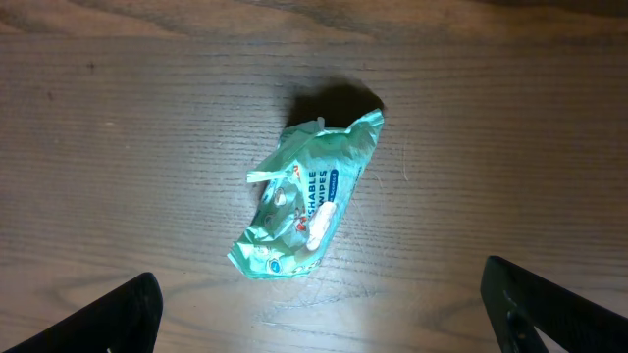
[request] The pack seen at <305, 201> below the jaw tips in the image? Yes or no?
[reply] no
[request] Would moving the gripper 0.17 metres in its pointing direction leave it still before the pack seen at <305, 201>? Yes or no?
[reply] no
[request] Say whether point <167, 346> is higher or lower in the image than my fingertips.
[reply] lower
